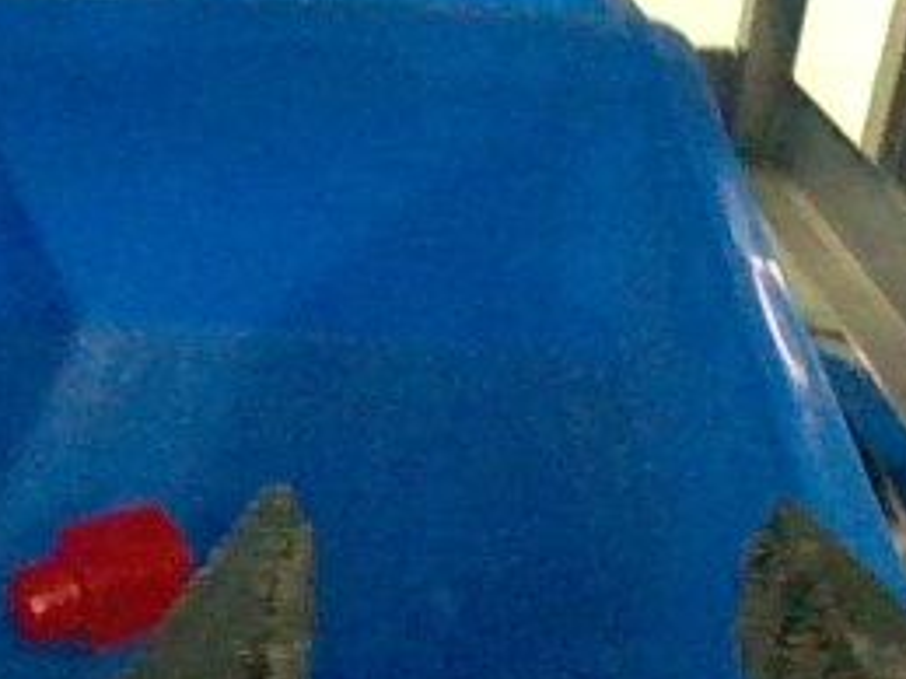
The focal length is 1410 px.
**how wide the small glossy red plastic brick is? A rough figure will do.**
Best guess: 0.04 meters.

**Guess the length of the small glossy red plastic brick. A rough figure will do.**
It's 0.06 meters long.

